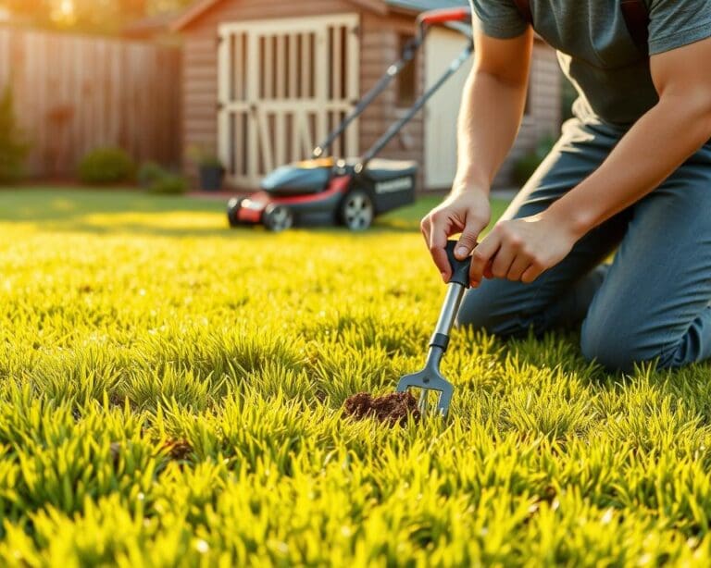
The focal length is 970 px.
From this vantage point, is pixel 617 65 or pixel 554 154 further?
pixel 554 154

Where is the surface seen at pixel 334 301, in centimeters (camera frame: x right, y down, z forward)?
(-7, 5, 304)

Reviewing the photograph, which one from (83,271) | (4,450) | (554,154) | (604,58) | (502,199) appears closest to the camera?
(4,450)

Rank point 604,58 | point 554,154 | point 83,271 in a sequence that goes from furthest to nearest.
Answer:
point 83,271, point 554,154, point 604,58

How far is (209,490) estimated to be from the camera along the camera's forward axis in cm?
144

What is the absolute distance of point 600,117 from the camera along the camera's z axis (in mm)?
2867

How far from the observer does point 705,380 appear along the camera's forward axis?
2.36 m

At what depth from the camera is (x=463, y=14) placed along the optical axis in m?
5.83

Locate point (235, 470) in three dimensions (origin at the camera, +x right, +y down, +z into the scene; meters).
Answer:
(-0.19, 0.30, 1.55)

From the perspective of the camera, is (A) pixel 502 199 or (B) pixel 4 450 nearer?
(B) pixel 4 450

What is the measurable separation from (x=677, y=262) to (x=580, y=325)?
589 mm

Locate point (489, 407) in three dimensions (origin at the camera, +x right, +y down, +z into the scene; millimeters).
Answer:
(278, 257, 2016)

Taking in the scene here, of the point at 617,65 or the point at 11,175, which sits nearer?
the point at 617,65

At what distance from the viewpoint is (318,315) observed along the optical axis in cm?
285

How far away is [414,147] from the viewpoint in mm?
11039

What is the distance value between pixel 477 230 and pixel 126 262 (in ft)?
7.78

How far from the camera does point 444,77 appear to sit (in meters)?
6.27

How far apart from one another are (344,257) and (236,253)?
0.53 m

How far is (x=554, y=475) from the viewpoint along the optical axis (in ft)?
5.17

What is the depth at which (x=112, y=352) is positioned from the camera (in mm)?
2293

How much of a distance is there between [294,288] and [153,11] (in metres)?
35.3

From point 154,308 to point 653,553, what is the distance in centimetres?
200

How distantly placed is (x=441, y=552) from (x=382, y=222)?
6097 mm
